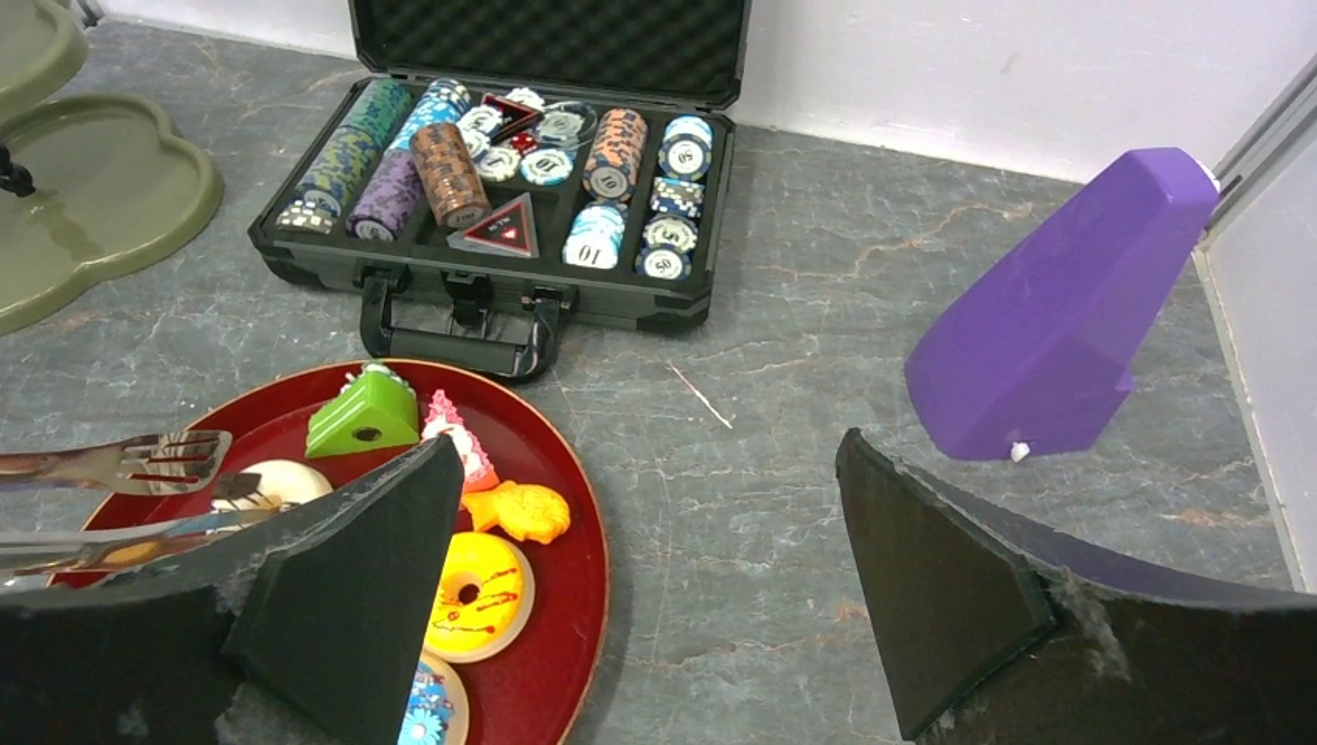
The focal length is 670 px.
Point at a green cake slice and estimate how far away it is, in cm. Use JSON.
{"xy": [368, 419], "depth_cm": 40.8}
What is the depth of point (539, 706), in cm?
34.6
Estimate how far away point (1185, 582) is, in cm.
7.2
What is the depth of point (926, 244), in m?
0.55
